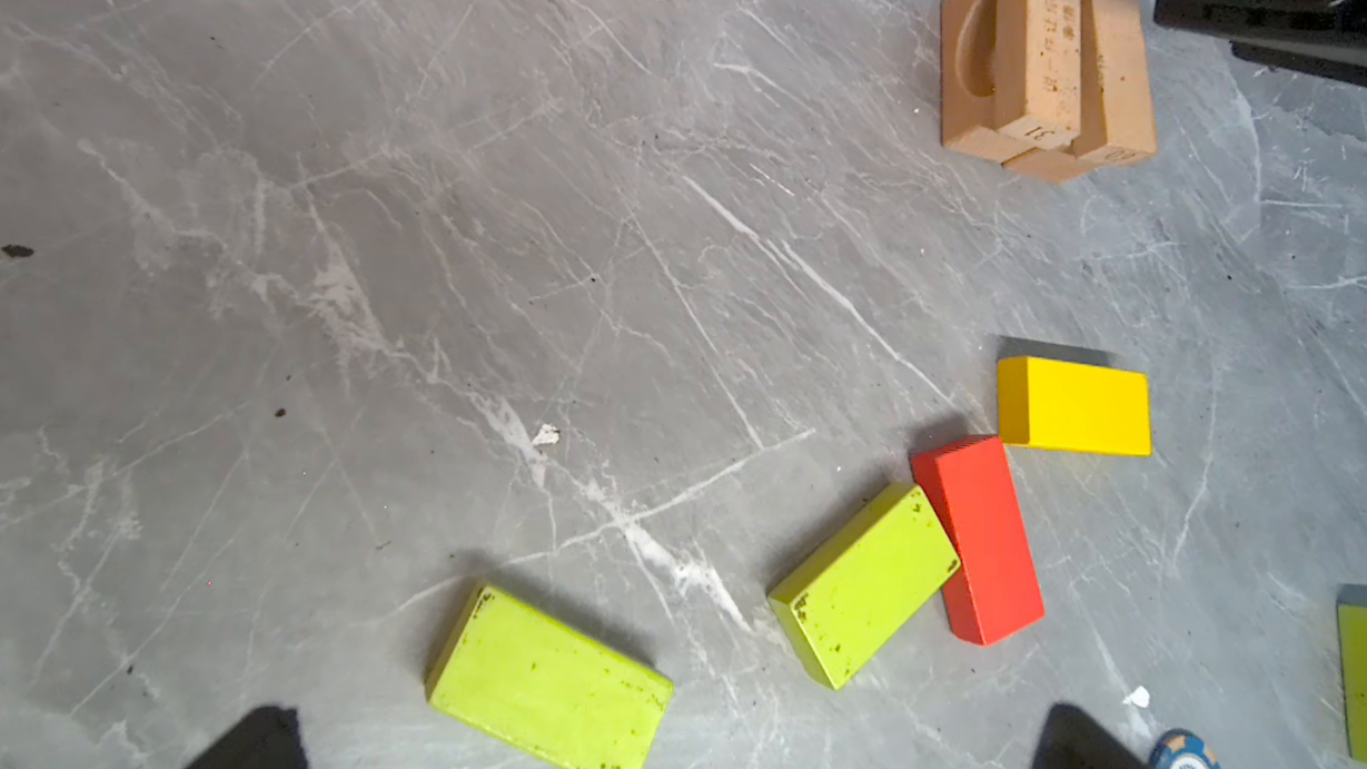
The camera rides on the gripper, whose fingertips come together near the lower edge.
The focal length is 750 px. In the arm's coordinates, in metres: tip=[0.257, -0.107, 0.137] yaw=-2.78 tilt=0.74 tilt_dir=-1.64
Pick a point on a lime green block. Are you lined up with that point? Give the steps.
Lime green block: at (528, 680)
Spot straight below the gripper: (507, 611)
Offset right in the image ≈ 0.007 m
Offset up in the image ≈ -0.016 m
Image right, in the arm's axes = (cos(yaw), sin(yaw)) = (cos(-2.78), sin(-2.78)) = (-0.935, -0.354)
Image up, in the arm's axes = (-sin(yaw), cos(yaw)) = (0.354, -0.935)
Move = offset right · image right + offset up · image up = 0.007 · (-0.935, -0.354) + (-0.016) · (0.354, -0.935) = (-0.012, 0.012) m
New position = tip + move = (0.257, -0.107) + (-0.012, 0.012) = (0.245, -0.095) m
Length of the move = √((-0.012)² + 0.012²) = 0.017 m
Lined up (within 0.02 m)? 0.017 < 0.02, so yes
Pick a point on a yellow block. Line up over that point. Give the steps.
Yellow block: at (1069, 406)
Spot straight below the gripper: (507, 611)
Offset right in the image ≈ 0.202 m
Offset up in the image ≈ 0.054 m
Image right, in the arm's axes = (cos(yaw), sin(yaw)) = (cos(-2.78), sin(-2.78)) = (-0.935, -0.354)
Image up, in the arm's axes = (-sin(yaw), cos(yaw)) = (0.354, -0.935)
Move = offset right · image right + offset up · image up = 0.202 · (-0.935, -0.354) + 0.054 · (0.354, -0.935) = (-0.170, -0.122) m
New position = tip + move = (0.257, -0.107) + (-0.170, -0.122) = (0.087, -0.229) m
Length of the move = √((-0.170)² + (-0.122)²) = 0.209 m
Lined up before moving (within 0.02 m)? 0.209 ≥ 0.02, so no
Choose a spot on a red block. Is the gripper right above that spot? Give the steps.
Red block: at (996, 597)
Spot straight below the gripper: (507, 611)
Offset right in the image ≈ 0.162 m
Offset up in the image ≈ -0.006 m
Image right, in the arm's axes = (cos(yaw), sin(yaw)) = (cos(-2.78), sin(-2.78)) = (-0.935, -0.354)
Image up, in the arm's axes = (-sin(yaw), cos(yaw)) = (0.354, -0.935)
Move = offset right · image right + offset up · image up = 0.162 · (-0.935, -0.354) + (-0.006) · (0.354, -0.935) = (-0.154, -0.052) m
New position = tip + move = (0.257, -0.107) + (-0.154, -0.052) = (0.103, -0.159) m
Length of the move = √((-0.154)² + (-0.052)²) = 0.163 m
Lined up (within 0.02 m)? 0.163 ≥ 0.02, so no
